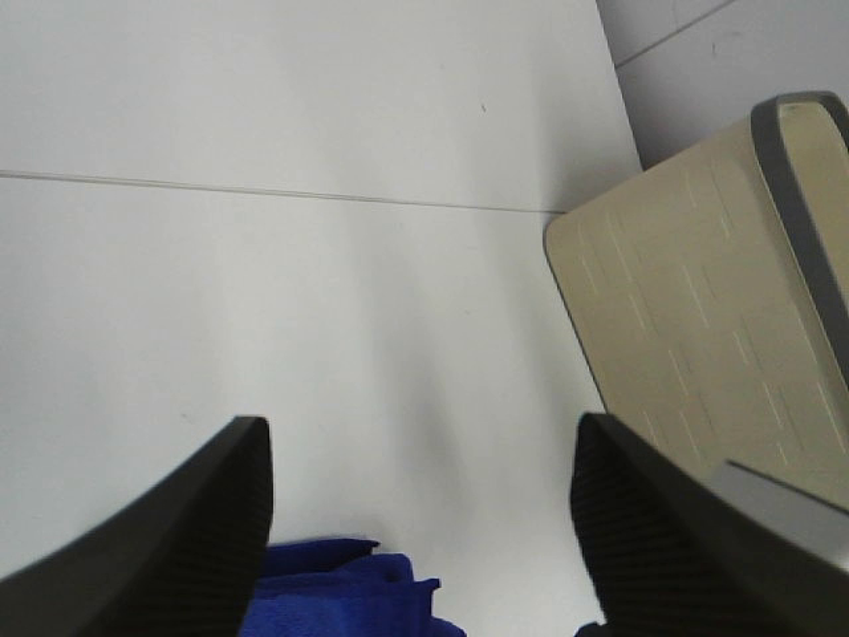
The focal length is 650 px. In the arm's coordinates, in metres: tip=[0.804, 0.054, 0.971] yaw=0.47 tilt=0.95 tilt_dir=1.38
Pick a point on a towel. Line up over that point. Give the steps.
Towel: at (325, 587)
Going straight down, the gripper lands at: (49, 496)
Error right in the image: about 0.137 m
Error up in the image: about -0.043 m
Image right, in the arm's axes = (cos(yaw), sin(yaw)) = (cos(0.47), sin(0.47)) = (0.892, 0.453)
Image up, in the arm's axes = (-sin(yaw), cos(yaw)) = (-0.453, 0.892)
Move = error right * image right + error up * image up = 0.137 * (0.892, 0.453) + (-0.043) * (-0.453, 0.892) = (0.142, 0.024) m
Target = tip + move = (0.804, 0.054) + (0.142, 0.024) = (0.946, 0.078) m
Distance to move = sqrt(0.142^2 + 0.024^2) = 0.144 m
Lined up already (within 0.02 m)? 0.144 >= 0.02, so no
